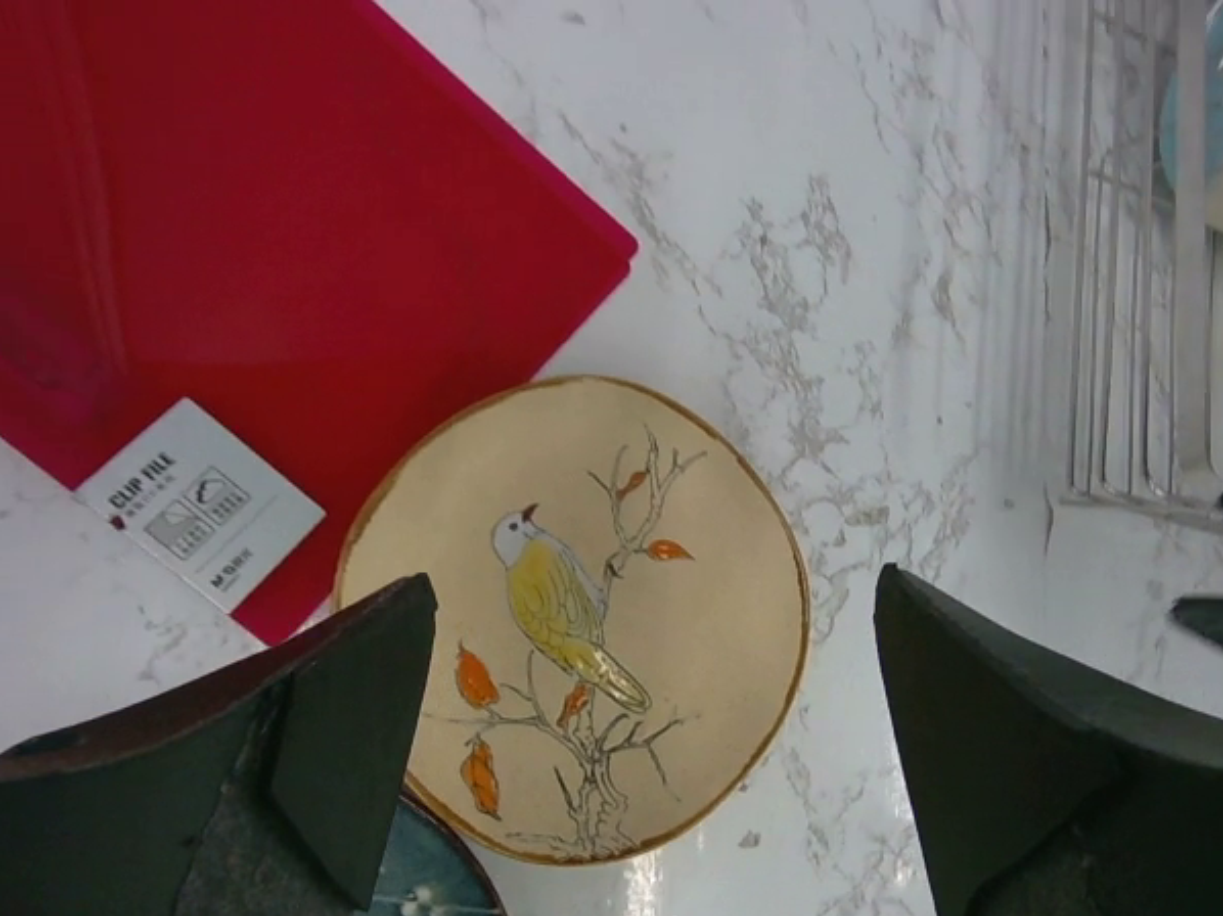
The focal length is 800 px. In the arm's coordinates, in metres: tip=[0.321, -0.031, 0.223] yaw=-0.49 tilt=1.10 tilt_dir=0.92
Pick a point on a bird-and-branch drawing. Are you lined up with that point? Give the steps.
Bird-and-branch drawing: at (559, 604)
Spot straight below the gripper: (515, 628)
Gap right in the image ≈ 0.018 m
Gap up in the image ≈ 0.011 m
Image right, in the arm's axes = (cos(yaw), sin(yaw)) = (cos(-0.49), sin(-0.49)) = (0.882, -0.471)
Image up, in the arm's axes = (-sin(yaw), cos(yaw)) = (0.471, 0.882)
Move = gap right · image right + gap up · image up = 0.018 · (0.882, -0.471) + 0.011 · (0.471, 0.882) = (0.021, 0.001) m
New position = tip + move = (0.321, -0.031) + (0.021, 0.001) = (0.342, -0.030) m
Length of the move = √(0.021² + 0.001²) = 0.021 m
Lined up (within 0.02 m)? 0.021 ≥ 0.02, so no
